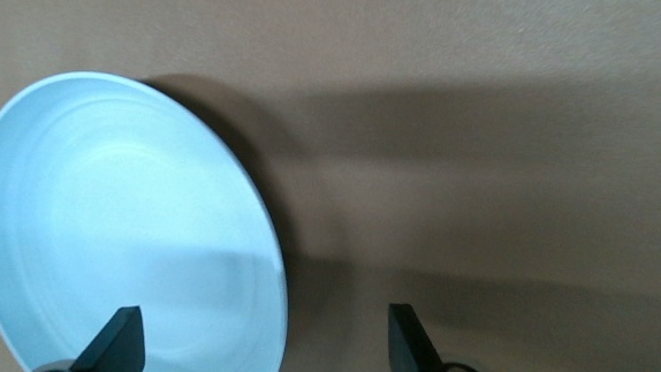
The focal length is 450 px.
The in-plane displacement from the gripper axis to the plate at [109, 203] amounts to 9.0 cm to the left and 2.3 cm up.
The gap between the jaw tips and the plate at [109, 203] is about 12.5 cm.
